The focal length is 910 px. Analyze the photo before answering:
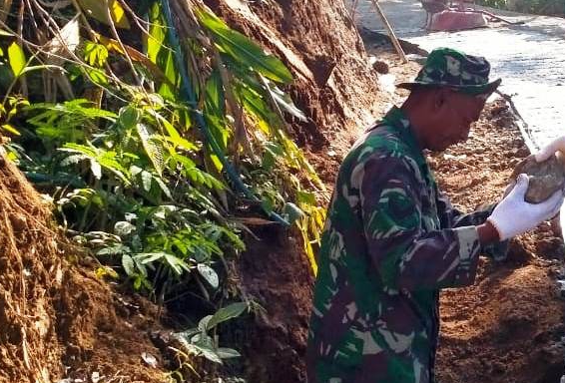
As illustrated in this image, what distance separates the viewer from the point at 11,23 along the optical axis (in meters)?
3.85

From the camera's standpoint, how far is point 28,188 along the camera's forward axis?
2888mm

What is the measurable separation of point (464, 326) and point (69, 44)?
2145 millimetres

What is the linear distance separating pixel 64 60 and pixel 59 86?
0.14m

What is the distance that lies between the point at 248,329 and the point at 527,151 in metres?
3.00

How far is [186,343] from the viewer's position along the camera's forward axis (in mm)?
2998

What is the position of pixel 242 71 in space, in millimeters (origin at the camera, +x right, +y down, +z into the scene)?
(-151, -458, 3478)

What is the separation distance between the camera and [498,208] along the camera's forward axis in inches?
103

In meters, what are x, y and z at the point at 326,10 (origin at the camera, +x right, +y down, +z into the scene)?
(0.38, -1.55, 7.74)

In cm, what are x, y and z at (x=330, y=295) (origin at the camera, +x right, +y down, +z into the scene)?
(15, 32, 281)

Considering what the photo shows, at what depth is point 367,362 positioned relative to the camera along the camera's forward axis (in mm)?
2764

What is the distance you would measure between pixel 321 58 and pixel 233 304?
3.08 meters

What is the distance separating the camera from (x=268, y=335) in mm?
3518

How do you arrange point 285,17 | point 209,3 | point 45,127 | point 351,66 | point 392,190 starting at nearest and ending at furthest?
point 392,190, point 45,127, point 209,3, point 285,17, point 351,66

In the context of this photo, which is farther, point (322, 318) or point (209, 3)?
point (209, 3)

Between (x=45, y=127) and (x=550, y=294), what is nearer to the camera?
(x=45, y=127)

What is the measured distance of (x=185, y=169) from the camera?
329 centimetres

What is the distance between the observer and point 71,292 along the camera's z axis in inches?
111

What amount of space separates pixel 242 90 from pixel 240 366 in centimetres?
103

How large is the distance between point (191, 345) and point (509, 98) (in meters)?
4.75

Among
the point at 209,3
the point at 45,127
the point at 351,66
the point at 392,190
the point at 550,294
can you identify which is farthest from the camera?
the point at 351,66

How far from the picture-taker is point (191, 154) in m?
3.76

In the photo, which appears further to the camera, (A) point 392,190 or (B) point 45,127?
(B) point 45,127
